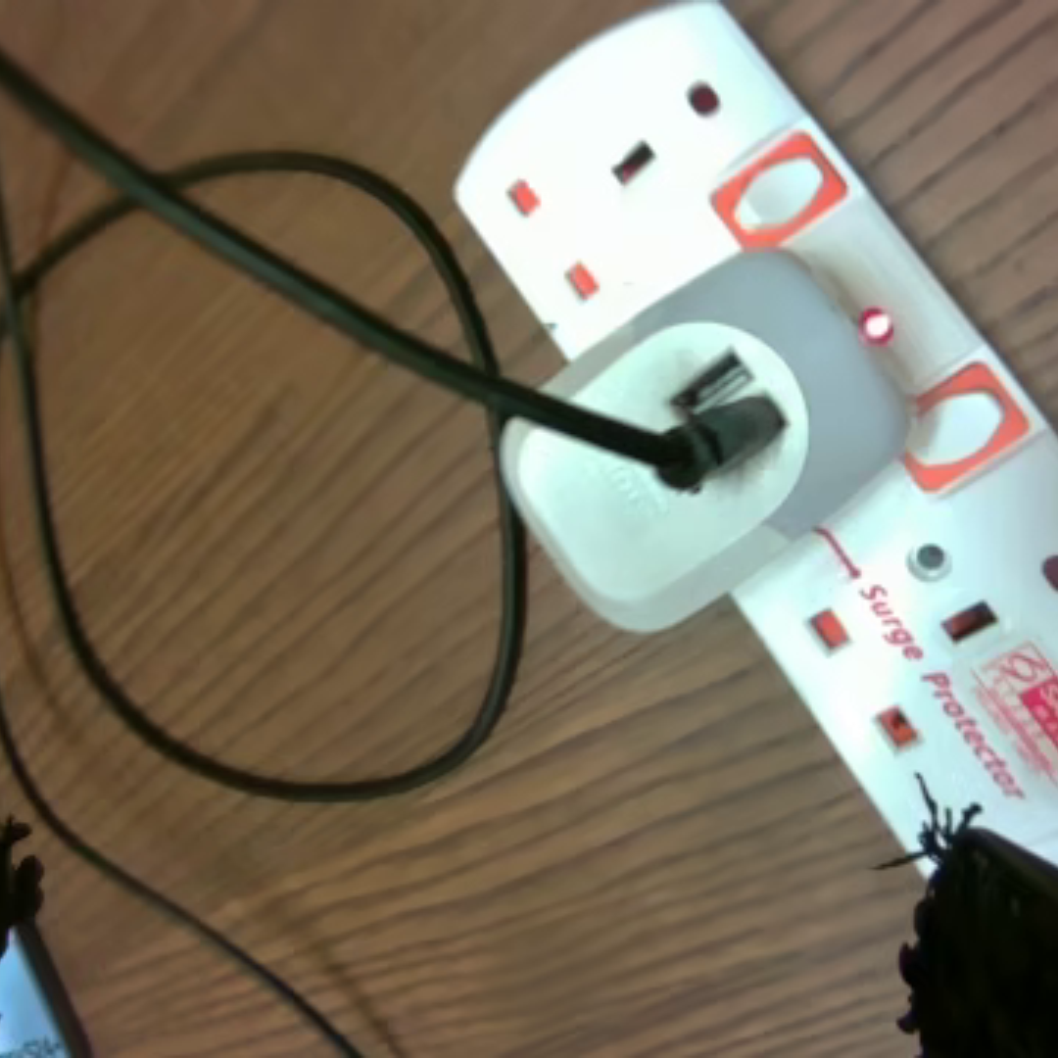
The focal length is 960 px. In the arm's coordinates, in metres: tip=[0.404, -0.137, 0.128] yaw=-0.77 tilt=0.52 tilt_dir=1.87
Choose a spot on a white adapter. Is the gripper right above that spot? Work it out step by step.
White adapter: pixel (653, 548)
Spot straight below the gripper: (728, 603)
Gap right in the picture ≈ -0.008 m
Gap up in the picture ≈ 0.016 m
Picture right, in the arm's axes = (cos(yaw), sin(yaw)) = (cos(-0.77), sin(-0.77)) = (0.718, -0.696)
Picture up, in the arm's axes = (-sin(yaw), cos(yaw)) = (0.696, 0.718)
Move = gap right × picture right + gap up × picture up = -0.008 × (0.718, -0.696) + 0.016 × (0.696, 0.718) = (0.005, 0.017) m
Goal = tip + move = (0.404, -0.137) + (0.005, 0.017) = (0.409, -0.120) m
Distance to move = √(0.005² + 0.017²) = 0.018 m
Lined up (within 0.02 m)? 0.018 < 0.02, so yes
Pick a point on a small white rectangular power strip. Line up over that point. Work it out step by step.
Small white rectangular power strip: pixel (1006, 665)
Spot straight below the gripper: (728, 603)
Gap right in the picture ≈ 0.051 m
Gap up in the picture ≈ -0.005 m
Picture right, in the arm's axes = (cos(yaw), sin(yaw)) = (cos(-0.77), sin(-0.77)) = (0.718, -0.696)
Picture up, in the arm's axes = (-sin(yaw), cos(yaw)) = (0.696, 0.718)
Move = gap right × picture right + gap up × picture up = 0.051 × (0.718, -0.696) + (-0.005) × (0.696, 0.718) = (0.033, -0.039) m
Goal = tip + move = (0.404, -0.137) + (0.033, -0.039) = (0.437, -0.176) m
Distance to move = √(0.033² + (-0.039)²) = 0.051 m
Already lined up (within 0.02 m)? 0.051 ≥ 0.02, so no
